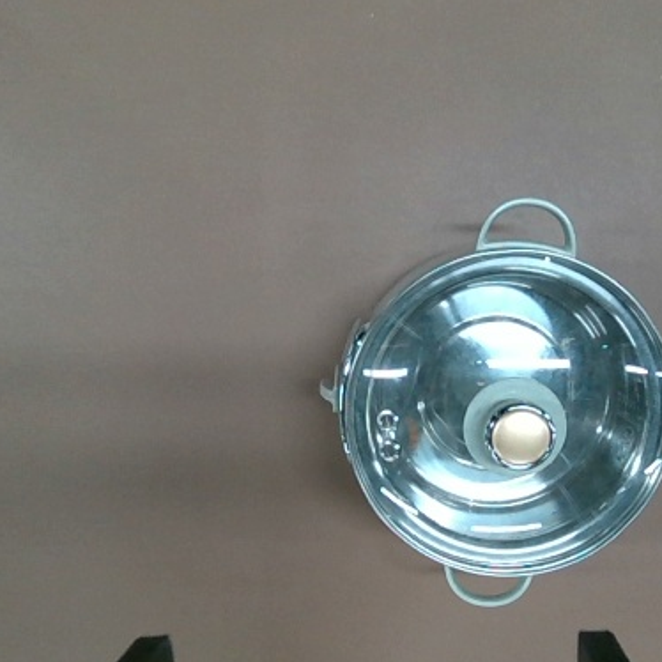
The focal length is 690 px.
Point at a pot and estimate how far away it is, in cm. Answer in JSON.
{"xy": [501, 397], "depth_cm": 45.1}
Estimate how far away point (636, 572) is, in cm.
65.9
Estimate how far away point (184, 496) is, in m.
0.64
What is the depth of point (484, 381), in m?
0.58
